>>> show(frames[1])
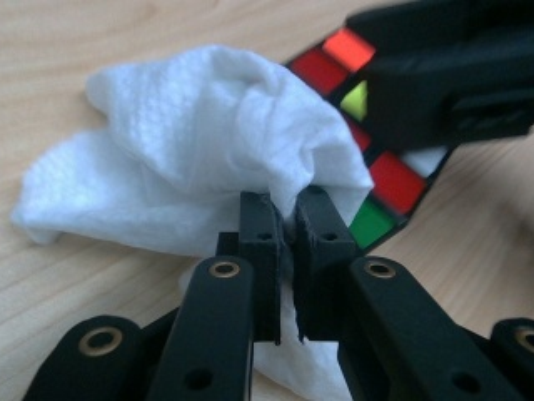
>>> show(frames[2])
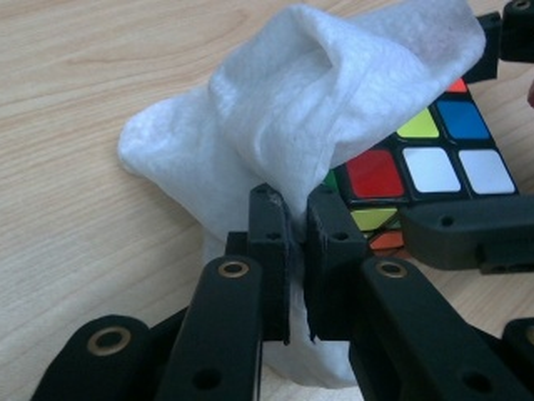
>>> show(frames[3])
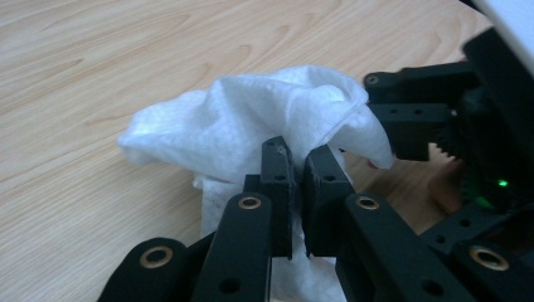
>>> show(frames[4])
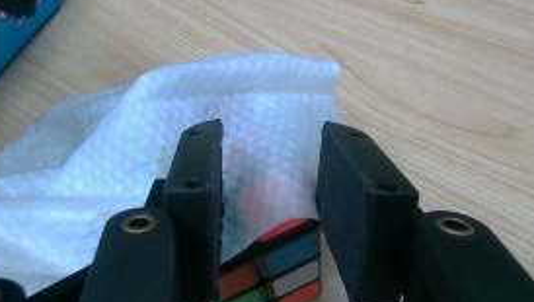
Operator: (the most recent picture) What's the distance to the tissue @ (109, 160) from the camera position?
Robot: About 98 millimetres.
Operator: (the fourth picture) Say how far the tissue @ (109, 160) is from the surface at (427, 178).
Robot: roughly 126 millimetres
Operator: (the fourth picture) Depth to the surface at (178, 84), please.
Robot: It's 104 millimetres away.
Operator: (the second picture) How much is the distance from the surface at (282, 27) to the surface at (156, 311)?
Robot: It comes to 98 millimetres.
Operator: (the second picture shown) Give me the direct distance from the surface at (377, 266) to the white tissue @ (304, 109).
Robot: That's roughly 37 millimetres.
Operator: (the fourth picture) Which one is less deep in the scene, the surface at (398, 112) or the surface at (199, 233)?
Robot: It looks like the surface at (199, 233) is nearer.
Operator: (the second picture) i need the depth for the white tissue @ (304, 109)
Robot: The depth is 82 millimetres.
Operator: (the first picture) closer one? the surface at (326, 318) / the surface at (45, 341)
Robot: The surface at (326, 318) is closer to the camera.
